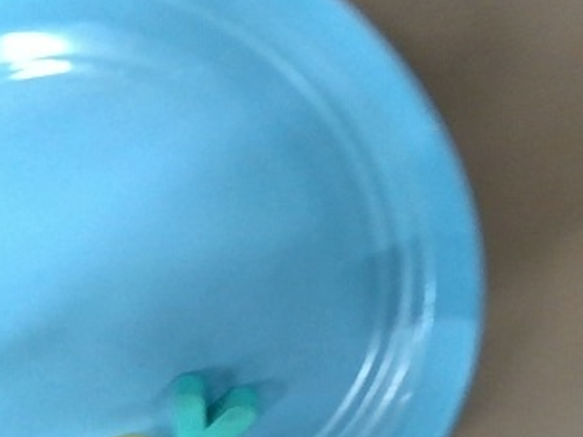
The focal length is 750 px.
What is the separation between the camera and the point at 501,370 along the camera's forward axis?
0.712ft

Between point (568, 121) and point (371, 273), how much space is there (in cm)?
6.6

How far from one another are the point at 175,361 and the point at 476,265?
83mm

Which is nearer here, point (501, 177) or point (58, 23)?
point (58, 23)

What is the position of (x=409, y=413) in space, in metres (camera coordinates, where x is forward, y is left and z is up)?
(0.196, -0.031, -0.051)

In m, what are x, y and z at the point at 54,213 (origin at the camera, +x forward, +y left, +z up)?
(0.185, 0.058, 0.001)

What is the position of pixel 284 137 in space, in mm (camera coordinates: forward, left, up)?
(179, 2, 20)

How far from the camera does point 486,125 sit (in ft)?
0.63

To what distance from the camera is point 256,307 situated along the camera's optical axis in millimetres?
196

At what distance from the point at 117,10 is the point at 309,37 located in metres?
0.04

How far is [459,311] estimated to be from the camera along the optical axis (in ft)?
0.60

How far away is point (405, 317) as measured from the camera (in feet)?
0.63

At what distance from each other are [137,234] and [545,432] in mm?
137

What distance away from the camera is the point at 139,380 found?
0.20m

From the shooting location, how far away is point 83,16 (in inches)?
6.59

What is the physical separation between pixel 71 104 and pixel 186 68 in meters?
0.03

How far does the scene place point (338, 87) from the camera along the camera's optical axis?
0.17 meters

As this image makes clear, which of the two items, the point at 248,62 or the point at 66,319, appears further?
the point at 66,319

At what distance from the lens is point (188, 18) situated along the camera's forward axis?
16.7cm

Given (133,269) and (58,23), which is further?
(133,269)

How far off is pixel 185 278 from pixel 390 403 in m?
0.06
